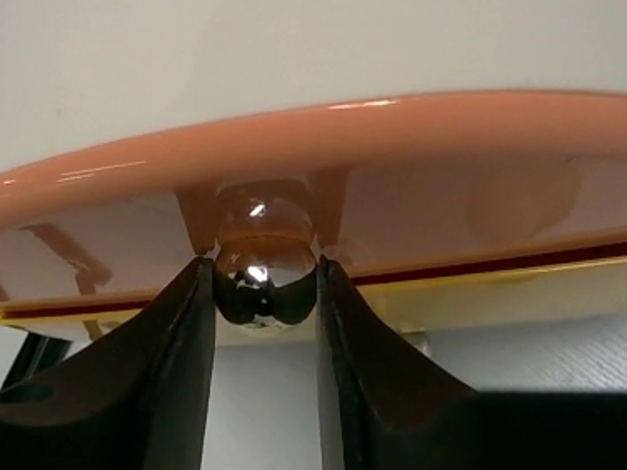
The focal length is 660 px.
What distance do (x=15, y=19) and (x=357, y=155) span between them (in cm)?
7.7

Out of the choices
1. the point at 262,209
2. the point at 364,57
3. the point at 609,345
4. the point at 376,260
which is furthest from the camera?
the point at 609,345

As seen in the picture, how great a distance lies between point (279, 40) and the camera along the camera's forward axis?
100 millimetres

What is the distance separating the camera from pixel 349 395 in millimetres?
77

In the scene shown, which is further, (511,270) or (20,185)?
(511,270)

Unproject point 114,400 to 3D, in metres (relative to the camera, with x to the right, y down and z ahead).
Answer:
(-0.022, 0.018, 0.072)

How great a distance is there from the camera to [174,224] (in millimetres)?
124

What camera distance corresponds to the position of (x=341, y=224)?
128mm

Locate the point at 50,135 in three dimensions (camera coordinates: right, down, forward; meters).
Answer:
(-0.045, -0.017, 0.111)

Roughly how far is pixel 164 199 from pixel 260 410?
0.259m

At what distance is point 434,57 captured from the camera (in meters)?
0.095

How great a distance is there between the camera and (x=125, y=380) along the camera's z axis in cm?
8.1

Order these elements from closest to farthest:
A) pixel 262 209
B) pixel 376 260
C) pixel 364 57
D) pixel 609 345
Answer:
pixel 364 57
pixel 262 209
pixel 376 260
pixel 609 345

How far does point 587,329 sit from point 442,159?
0.787 feet

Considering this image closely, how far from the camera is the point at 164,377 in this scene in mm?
85

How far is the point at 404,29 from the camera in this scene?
3.83 inches

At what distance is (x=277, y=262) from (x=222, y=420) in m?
0.248

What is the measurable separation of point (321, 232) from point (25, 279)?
0.251 ft

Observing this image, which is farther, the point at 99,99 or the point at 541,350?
the point at 541,350

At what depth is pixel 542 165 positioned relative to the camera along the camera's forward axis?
0.106 metres

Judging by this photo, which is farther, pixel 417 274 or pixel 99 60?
pixel 417 274

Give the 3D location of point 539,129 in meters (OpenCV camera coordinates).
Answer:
(0.034, -0.016, 0.098)
